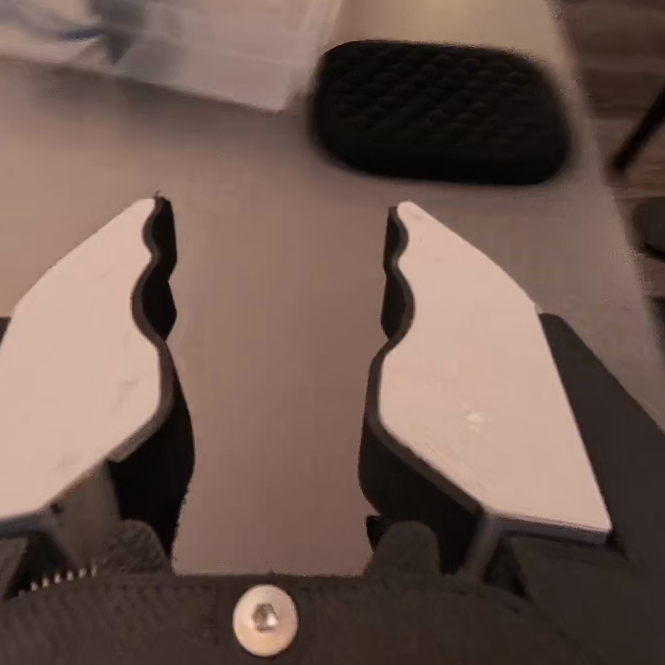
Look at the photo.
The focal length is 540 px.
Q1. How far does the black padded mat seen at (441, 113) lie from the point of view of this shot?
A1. approx. 365 millimetres

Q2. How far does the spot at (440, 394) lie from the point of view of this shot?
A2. approx. 81 millimetres

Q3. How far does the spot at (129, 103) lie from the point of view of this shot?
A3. approx. 361 millimetres

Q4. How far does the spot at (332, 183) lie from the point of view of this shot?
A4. approx. 355 millimetres

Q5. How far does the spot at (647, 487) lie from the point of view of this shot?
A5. approx. 73 millimetres

